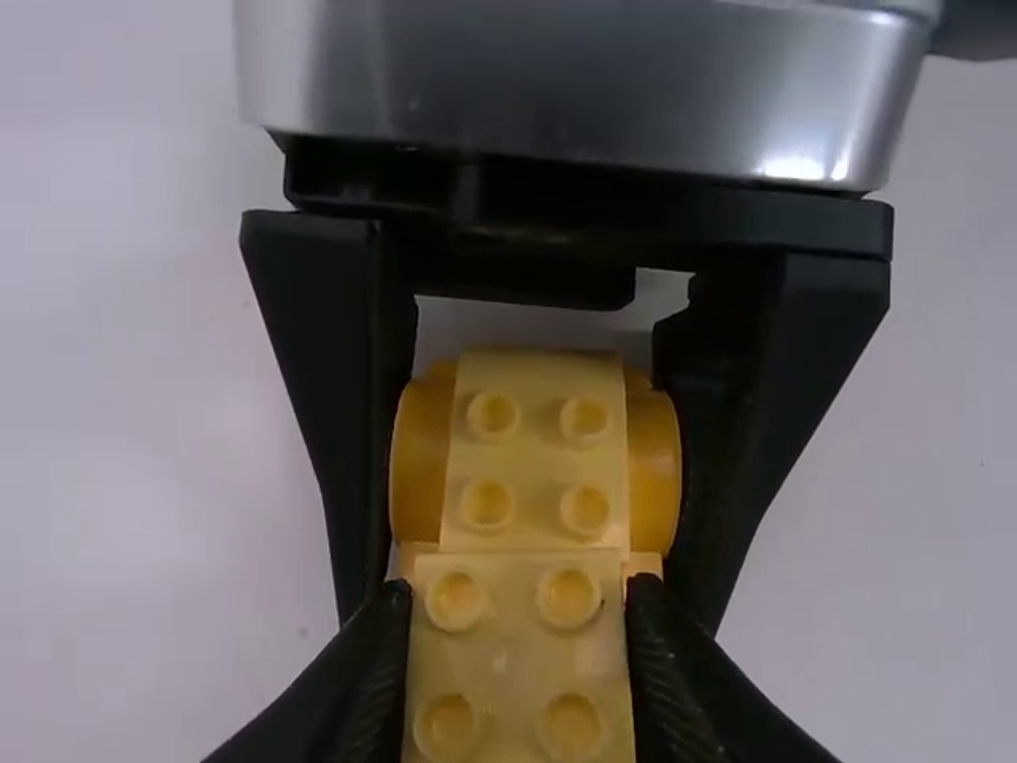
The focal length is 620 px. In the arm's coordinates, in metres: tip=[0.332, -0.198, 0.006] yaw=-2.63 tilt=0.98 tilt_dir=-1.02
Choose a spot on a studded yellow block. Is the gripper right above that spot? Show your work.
Studded yellow block: pixel (523, 655)
Spot straight below the gripper: (525, 612)
Gap right in the picture ≈ 0.000 m
Gap up in the picture ≈ -0.007 m
Picture right, in the arm's axes = (cos(yaw), sin(yaw)) = (cos(-2.63), sin(-2.63)) = (-0.872, -0.490)
Picture up, in the arm's axes = (-sin(yaw), cos(yaw)) = (0.490, -0.872)
Move = gap right × picture right + gap up × picture up = 0.000 × (-0.872, -0.490) + (-0.007) × (0.490, -0.872) = (-0.003, 0.006) m
Goal = tip + move = (0.332, -0.198) + (-0.003, 0.006) = (0.329, -0.192) m
Distance to move = √((-0.003)² + 0.006²) = 0.007 m
Lined up (within 0.02 m)? 0.007 < 0.02, so yes
